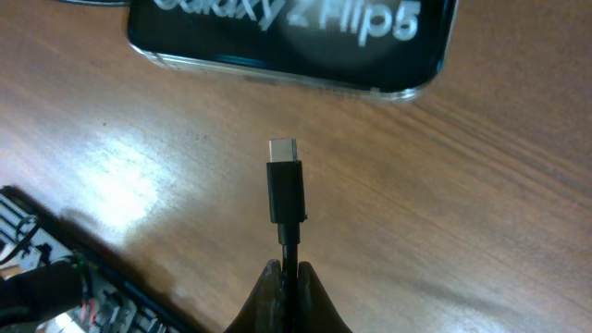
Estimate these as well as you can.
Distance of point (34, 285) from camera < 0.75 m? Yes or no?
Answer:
Yes.
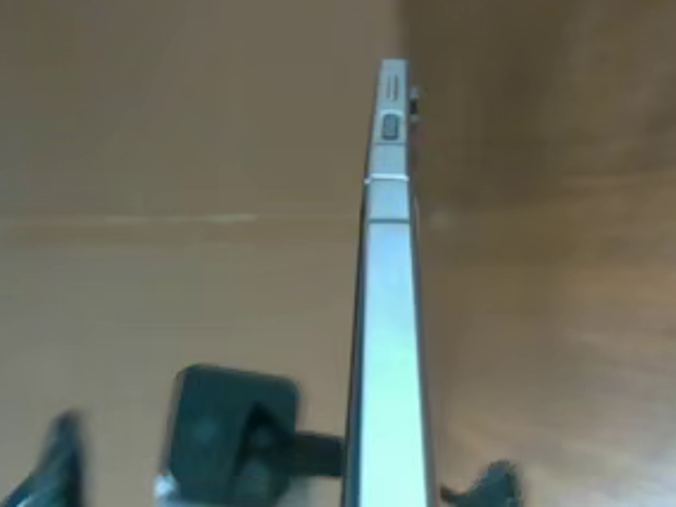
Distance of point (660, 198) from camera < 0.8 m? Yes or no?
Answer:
Yes.
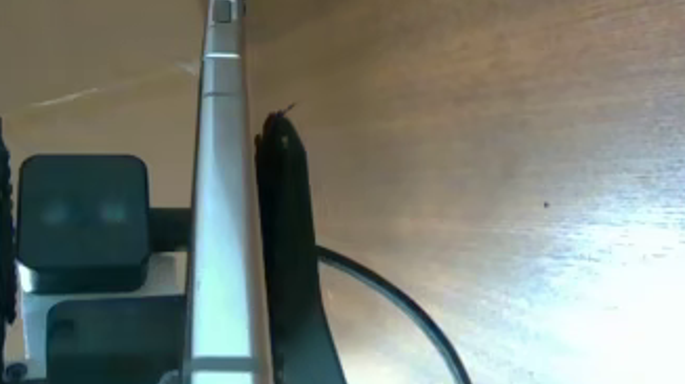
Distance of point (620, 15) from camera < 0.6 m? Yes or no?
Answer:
Yes.
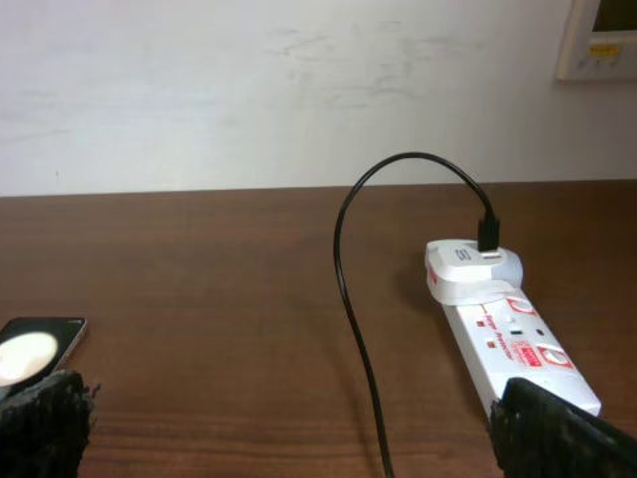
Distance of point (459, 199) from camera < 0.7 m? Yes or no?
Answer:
Yes.
